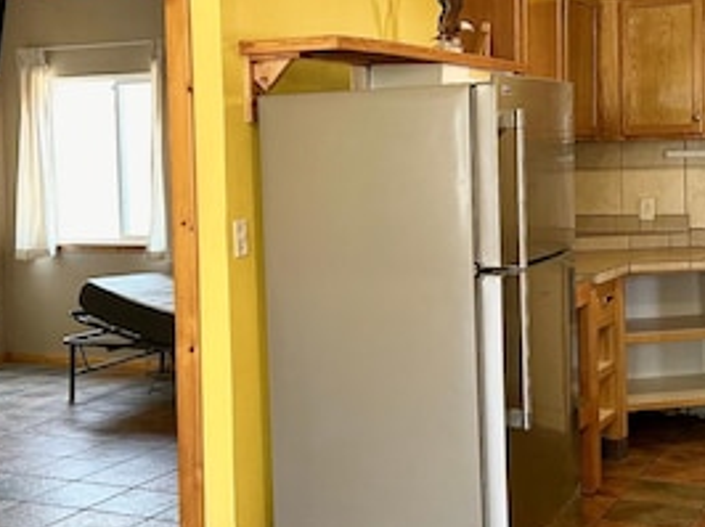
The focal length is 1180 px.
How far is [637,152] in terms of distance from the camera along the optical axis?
5982 mm

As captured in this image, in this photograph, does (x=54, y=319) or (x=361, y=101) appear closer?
(x=361, y=101)

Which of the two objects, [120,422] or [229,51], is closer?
[229,51]

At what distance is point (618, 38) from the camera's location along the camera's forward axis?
5631mm

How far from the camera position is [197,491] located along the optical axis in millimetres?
3557

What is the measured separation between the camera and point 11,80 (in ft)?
26.7

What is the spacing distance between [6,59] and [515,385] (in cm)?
587

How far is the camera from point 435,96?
3.18m

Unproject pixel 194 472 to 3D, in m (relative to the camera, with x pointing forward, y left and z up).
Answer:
(3.55, 0.47, -0.63)

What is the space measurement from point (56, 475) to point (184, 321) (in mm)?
2143

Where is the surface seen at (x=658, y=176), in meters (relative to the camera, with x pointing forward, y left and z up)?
(5.96, -1.55, 0.44)

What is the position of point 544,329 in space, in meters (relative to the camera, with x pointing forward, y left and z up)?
(3.55, -0.58, -0.20)

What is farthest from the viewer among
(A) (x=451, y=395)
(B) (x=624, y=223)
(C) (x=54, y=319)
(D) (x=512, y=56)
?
(C) (x=54, y=319)

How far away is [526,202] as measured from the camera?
11.0 ft

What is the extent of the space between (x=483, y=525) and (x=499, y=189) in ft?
3.06

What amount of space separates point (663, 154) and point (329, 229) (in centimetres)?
305

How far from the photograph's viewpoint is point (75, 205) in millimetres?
8091

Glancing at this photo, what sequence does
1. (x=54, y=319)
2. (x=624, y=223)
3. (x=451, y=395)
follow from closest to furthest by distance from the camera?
(x=451, y=395) < (x=624, y=223) < (x=54, y=319)

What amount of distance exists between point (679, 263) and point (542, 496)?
1.93m

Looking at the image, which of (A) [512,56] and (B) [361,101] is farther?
(A) [512,56]

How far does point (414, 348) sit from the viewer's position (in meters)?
3.32

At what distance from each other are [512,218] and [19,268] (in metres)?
5.66

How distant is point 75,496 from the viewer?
16.3ft
